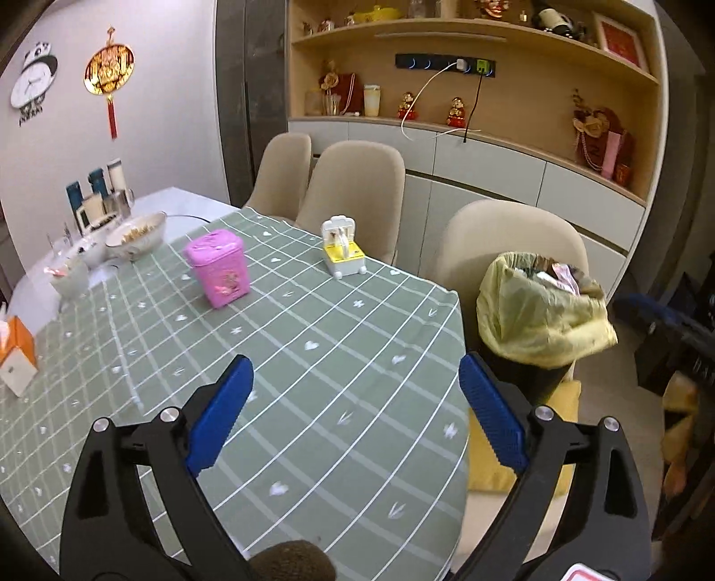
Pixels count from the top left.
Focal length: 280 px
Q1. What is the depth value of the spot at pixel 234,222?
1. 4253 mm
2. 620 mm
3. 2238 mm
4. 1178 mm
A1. 2

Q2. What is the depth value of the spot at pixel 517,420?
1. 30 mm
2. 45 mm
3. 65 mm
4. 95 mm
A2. 3

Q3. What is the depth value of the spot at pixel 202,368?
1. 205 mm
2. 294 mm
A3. 2

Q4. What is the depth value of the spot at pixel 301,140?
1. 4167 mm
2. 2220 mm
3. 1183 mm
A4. 3

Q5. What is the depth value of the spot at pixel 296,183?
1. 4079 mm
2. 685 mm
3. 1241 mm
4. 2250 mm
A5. 3

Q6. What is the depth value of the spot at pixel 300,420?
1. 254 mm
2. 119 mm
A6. 1

